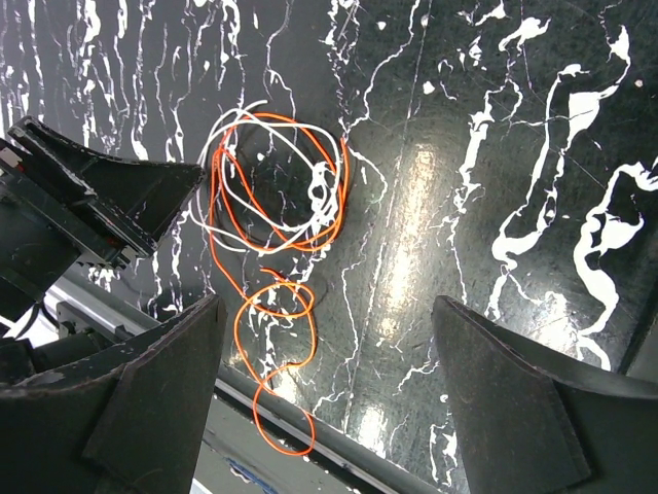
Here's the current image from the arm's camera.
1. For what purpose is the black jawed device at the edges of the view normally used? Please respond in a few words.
Grasping and holding objects
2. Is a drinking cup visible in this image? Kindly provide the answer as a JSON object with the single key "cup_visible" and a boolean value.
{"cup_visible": false}
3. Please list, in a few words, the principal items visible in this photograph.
Orange and white cords, black gripper parts, dark marbled surface
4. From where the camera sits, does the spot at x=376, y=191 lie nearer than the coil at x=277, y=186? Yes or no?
yes
